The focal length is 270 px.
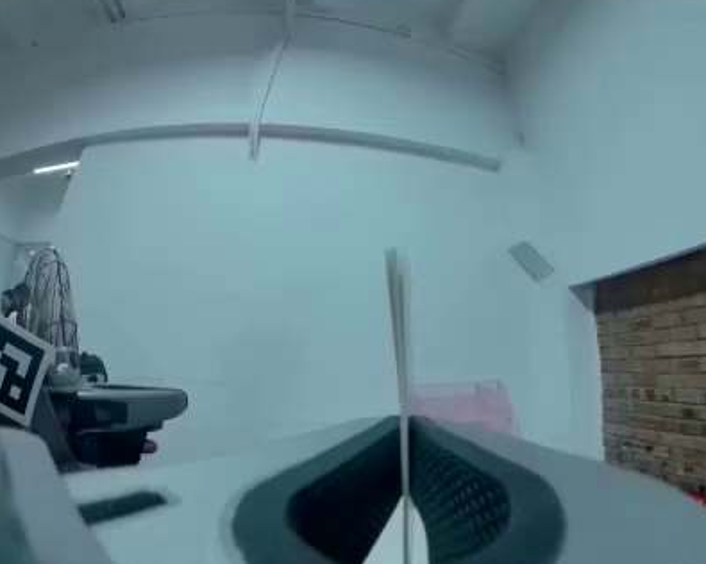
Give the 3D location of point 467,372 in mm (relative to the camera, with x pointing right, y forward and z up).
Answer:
(457, 1000, -375)

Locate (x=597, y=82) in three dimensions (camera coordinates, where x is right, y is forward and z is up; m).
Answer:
(0.964, 0.683, 0.872)

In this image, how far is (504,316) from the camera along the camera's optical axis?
1.066 metres

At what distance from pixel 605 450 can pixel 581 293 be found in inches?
29.49

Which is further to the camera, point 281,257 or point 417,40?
point 417,40

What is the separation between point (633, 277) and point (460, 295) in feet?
2.465

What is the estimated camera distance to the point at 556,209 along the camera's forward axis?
100.4 centimetres

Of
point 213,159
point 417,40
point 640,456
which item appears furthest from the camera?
point 417,40

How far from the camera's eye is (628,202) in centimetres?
63.2

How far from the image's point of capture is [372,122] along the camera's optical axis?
1.166m

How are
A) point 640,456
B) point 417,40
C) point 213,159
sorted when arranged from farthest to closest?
point 417,40 > point 213,159 > point 640,456

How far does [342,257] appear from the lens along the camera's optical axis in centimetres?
108.2

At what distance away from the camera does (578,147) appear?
848mm

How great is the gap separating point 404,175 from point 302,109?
0.566m

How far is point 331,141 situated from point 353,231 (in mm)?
460

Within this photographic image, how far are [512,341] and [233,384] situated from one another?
3.797 ft

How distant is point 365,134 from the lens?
1159mm

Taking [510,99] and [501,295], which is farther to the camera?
[510,99]

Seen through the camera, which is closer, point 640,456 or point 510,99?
point 640,456

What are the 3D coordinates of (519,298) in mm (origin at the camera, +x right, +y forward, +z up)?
(764, 1091, -78)

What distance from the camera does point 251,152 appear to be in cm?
113.9

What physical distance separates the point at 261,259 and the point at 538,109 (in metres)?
1.553

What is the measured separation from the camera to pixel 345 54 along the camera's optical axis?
126.1cm
